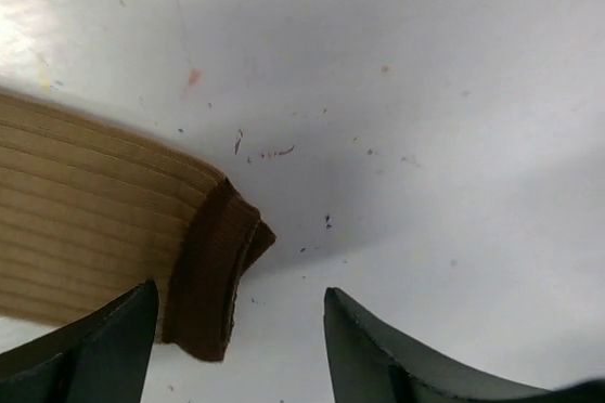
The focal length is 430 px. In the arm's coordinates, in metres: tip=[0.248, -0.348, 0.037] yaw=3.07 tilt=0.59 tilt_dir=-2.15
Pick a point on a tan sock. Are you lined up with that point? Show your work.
Tan sock: at (52, 231)
Going straight down, the gripper lands at: (228, 275)
Offset right in the picture ≈ -0.061 m
Offset up in the picture ≈ 0.021 m
Picture right, in the arm's axes = (cos(yaw), sin(yaw)) = (cos(3.07), sin(3.07)) = (-0.997, 0.072)
Picture up, in the arm's axes = (-sin(yaw), cos(yaw)) = (-0.072, -0.997)
Move = offset right · picture right + offset up · picture up = -0.061 · (-0.997, 0.072) + 0.021 · (-0.072, -0.997) = (0.059, -0.025) m
New position = tip + move = (0.248, -0.348) + (0.059, -0.025) = (0.307, -0.373) m
Distance to move = √(0.059² + (-0.025)²) = 0.064 m
Lined up (within 0.02 m)? 0.064 ≥ 0.02, so no
